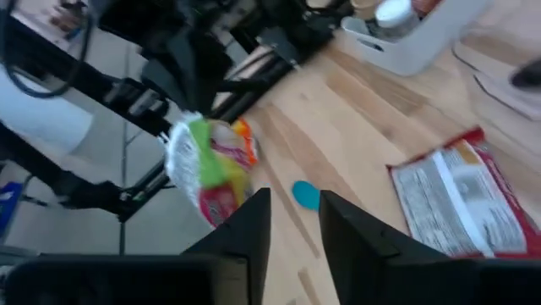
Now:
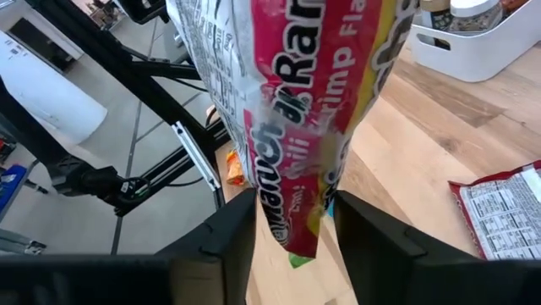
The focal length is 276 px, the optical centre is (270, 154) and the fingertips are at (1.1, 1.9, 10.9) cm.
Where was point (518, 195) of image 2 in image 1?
[429, 173]
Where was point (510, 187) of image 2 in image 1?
[424, 167]
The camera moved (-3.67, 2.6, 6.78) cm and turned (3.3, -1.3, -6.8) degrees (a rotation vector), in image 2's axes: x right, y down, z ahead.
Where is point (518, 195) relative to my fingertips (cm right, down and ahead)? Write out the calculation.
Same point in image 1: (429, 173)
Lens distortion: small
Without the rotation = (429, 173) rotated by (-3.3, 1.3, 6.8) degrees = (434, 209)
Parallax in x = 434 - 518 = -84 px
Pixels from centre = 434 - 270 = 164 px
Depth = (focal length * move right - pixels from centre * move ahead) / parallax = (276 * (-3.67) - 164 * 6.78) / (-84) = (-1012.92 - 1111.92) / (-84) = -2124.84 / (-84) = 25.3 cm
Right of the camera ≈ 23.0 cm
Down from the camera ≈ 3.8 cm
Offset = (right, down, depth) - fingertips = (23.0, 3.8, 25.3) - (1.1, 1.9, 10.9) = (21.9, 1.9, 14.4) cm
Between the fingers? no
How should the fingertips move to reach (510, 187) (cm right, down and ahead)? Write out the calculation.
Same point in image 1: (424, 167)
Lens distortion: small
Without the rotation = (424, 167) rotated by (-3.3, 1.3, 6.8) degrees = (430, 202)
Parallax in x = 430 - 510 = -80 px
Pixels from centre = 430 - 270 = 160 px
Depth = (focal length * move right - pixels from centre * move ahead) / parallax = (276 * (-3.67) - 160 * 6.78) / (-80) = (-1012.92 - 1084.8) / (-80) = -2097.72 / (-80) = 26.2 cm
Right of the camera ≈ 23.0 cm
Down from the camera ≈ 3.2 cm
Offset = (right, down, depth) - fingertips = (23.0, 3.2, 26.2) - (1.1, 1.9, 10.9) = (21.9, 1.3, 15.3) cm
Between the fingers? no
